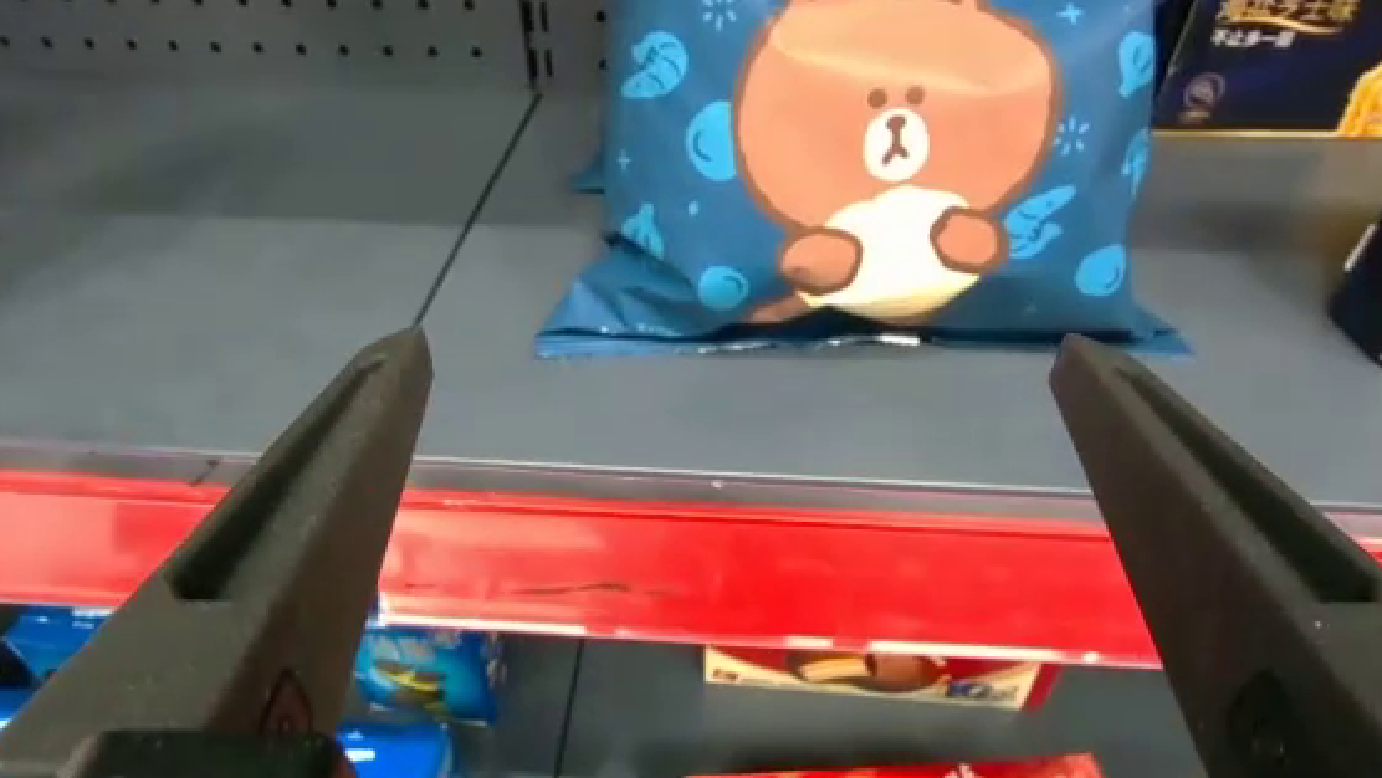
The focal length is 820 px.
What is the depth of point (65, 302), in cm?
29.4
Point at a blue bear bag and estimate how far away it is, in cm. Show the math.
Location: (878, 147)
Opposite edges: (605, 145), (1149, 145)
Span in pixels = 1149 - 605 = 544 px
Physical span ≈ 16.6 cm
Depth = focal length × physical span / span in pixels = 820 × 16.6 / 544 = 25.0 cm
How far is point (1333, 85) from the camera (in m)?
0.403
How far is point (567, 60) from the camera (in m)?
0.452
